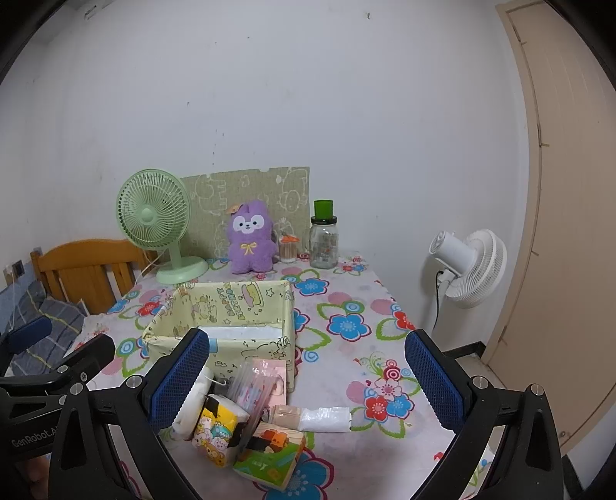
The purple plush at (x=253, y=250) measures 127 mm across.
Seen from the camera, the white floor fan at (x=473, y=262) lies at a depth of 640 mm.
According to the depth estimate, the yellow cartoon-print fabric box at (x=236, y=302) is 395 mm from the camera.
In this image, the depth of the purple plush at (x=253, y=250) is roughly 642 mm.
